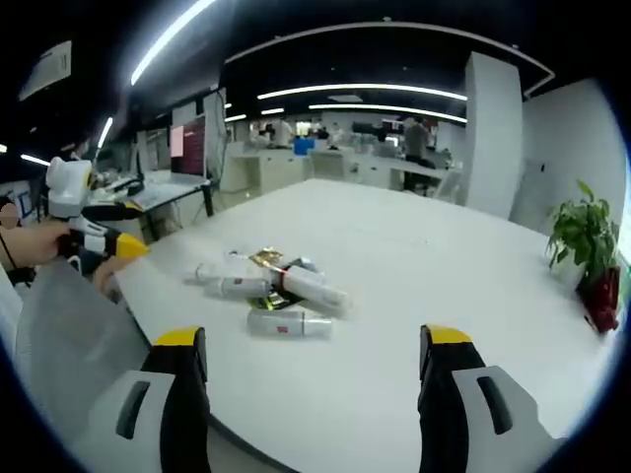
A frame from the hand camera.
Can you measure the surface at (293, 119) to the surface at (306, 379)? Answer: 5840 millimeters
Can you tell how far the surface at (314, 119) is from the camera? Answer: 5045 millimeters
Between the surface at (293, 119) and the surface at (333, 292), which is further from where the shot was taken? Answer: the surface at (293, 119)
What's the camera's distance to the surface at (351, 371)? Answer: 229 millimeters
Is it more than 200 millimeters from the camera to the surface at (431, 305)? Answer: yes
